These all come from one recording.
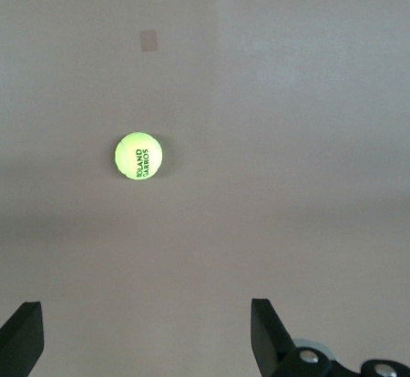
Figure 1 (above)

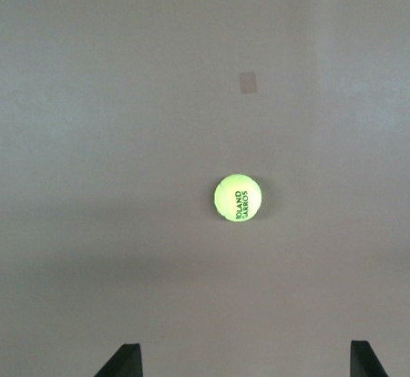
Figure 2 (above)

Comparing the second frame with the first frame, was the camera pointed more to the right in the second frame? no
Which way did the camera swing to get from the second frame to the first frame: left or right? right
